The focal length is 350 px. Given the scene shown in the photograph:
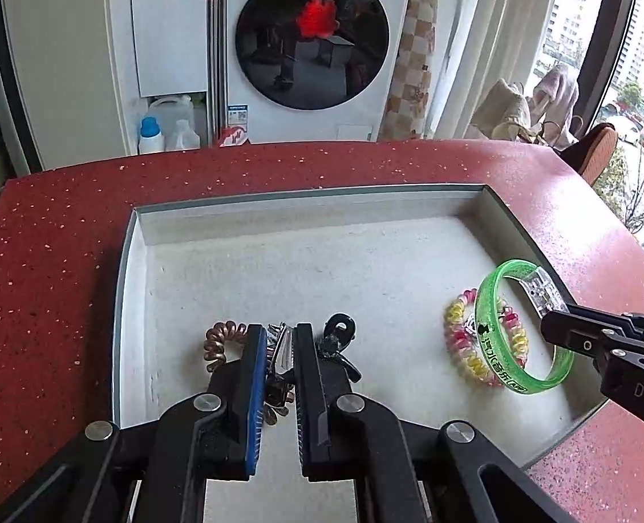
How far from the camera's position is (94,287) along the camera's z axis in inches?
8.00

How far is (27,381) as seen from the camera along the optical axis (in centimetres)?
14.9

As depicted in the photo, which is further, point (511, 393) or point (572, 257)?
point (572, 257)

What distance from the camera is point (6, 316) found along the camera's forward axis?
0.558 feet

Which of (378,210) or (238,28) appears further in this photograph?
(238,28)

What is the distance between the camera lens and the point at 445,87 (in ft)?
4.022

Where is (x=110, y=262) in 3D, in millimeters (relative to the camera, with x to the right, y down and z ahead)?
(-149, 2, 219)

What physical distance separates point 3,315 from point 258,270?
7.58 inches

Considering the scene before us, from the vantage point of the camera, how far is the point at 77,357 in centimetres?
16.9

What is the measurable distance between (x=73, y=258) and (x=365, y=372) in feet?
0.719

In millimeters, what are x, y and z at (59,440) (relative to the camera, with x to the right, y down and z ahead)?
(-139, 102, 134)

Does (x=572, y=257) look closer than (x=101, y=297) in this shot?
No

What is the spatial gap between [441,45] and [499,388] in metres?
1.446

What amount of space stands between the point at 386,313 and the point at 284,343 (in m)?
0.106

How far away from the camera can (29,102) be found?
0.556 metres

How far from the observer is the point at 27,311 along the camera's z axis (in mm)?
177

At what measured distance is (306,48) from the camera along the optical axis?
37.59 inches

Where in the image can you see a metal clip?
[284,349]
